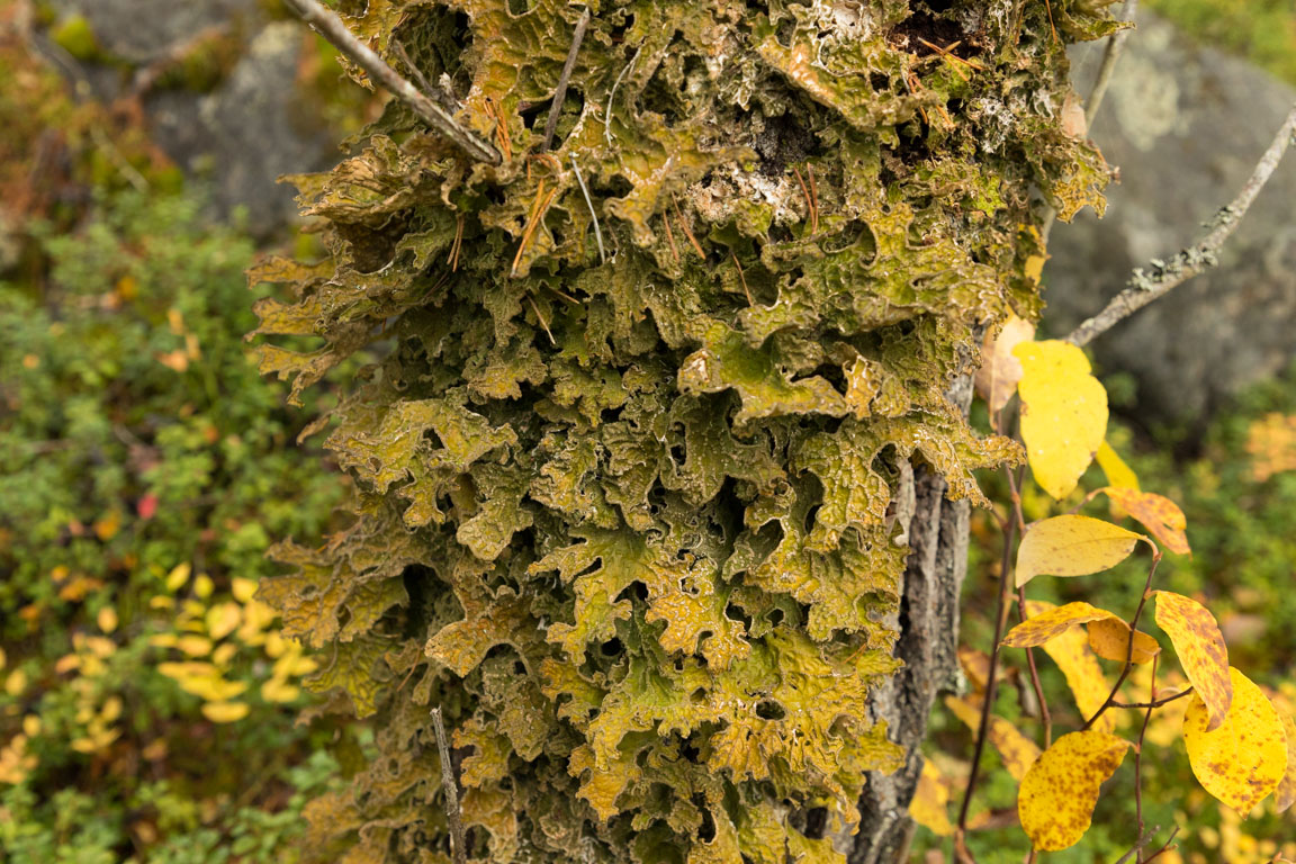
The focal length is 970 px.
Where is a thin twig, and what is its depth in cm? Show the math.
Pixel: (990, 673)
Endpoints: (964, 830), (1014, 522)
Size in pixels = √((1014 - 964)² + (830 - 522)²) = 312 px
Real size ≈ 11.4 cm
Distance from the camera = focal length · real size / size in pixels = 970 · 11.4 / 312 = 35.4 cm
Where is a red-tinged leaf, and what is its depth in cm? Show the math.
Pixel: (1238, 746)
Endpoints: (1229, 669), (1244, 818)
Size in pixels = √((1244 - 1229)² + (818 - 669)²) = 150 px
Real size ≈ 4.0 cm
Distance from the camera = focal length · real size / size in pixels = 970 · 4.0 / 150 = 25.9 cm
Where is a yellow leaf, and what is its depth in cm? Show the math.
Pixel: (1059, 413)
Endpoints: (1052, 340), (1065, 496)
Size in pixels = √((1065 - 1052)² + (496 - 340)²) = 157 px
Real size ≈ 4.8 cm
Distance from the camera = focal length · real size / size in pixels = 970 · 4.8 / 157 = 29.7 cm
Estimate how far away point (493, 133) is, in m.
0.242
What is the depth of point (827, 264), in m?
0.246
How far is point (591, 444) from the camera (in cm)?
26.1
